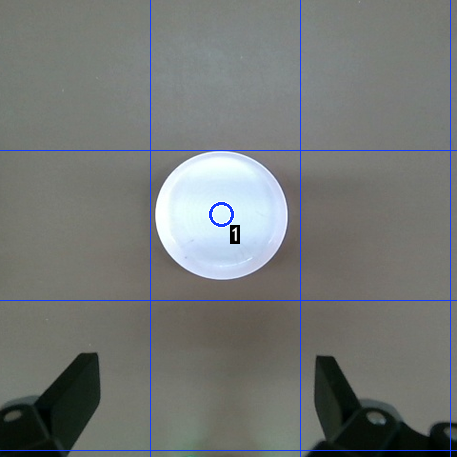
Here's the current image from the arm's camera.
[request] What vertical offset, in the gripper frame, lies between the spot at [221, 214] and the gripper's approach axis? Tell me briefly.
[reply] Go 1.5 inches up.
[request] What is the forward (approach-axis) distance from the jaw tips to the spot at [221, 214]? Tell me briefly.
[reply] The spot at [221, 214] is 14.7 inches ahead.
